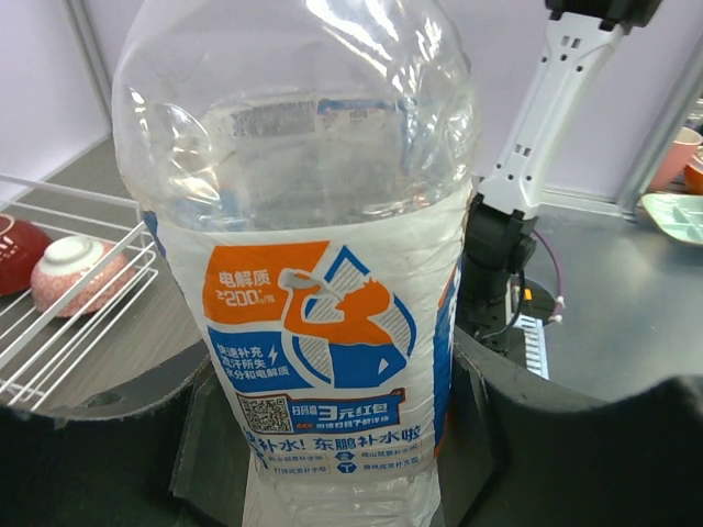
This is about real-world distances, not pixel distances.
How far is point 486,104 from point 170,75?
735 mm

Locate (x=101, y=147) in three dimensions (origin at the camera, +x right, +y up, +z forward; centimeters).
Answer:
(-49.1, 23.1, 83.6)

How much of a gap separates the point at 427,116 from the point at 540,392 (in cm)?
5.1

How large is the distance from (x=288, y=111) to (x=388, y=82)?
0.057 ft

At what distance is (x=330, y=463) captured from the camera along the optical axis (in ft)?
0.33

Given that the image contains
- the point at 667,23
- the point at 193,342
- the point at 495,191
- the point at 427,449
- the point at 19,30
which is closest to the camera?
the point at 427,449

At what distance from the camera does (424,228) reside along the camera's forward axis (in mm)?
73

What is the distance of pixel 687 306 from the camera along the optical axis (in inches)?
23.14

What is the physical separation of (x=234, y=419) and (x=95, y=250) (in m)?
0.50

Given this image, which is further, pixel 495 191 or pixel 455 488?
pixel 495 191

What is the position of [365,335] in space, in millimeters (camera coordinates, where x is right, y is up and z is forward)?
(2, -13, 80)

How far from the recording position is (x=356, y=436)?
0.10m

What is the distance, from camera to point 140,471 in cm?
6.2

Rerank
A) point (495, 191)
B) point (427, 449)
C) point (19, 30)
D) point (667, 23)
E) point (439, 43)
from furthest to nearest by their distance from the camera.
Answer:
point (19, 30) → point (667, 23) → point (495, 191) → point (427, 449) → point (439, 43)

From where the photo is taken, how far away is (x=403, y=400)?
0.295 feet

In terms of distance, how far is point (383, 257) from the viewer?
7.2 cm

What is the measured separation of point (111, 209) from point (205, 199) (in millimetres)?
723

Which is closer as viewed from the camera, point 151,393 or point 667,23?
point 151,393

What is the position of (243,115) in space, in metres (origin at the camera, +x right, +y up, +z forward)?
(-0.018, 0.025, 0.071)

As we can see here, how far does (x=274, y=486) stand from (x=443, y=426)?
1.80 inches

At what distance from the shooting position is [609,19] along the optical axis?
1.227 ft

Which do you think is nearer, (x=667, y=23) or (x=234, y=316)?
(x=234, y=316)

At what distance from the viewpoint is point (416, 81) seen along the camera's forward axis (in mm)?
73
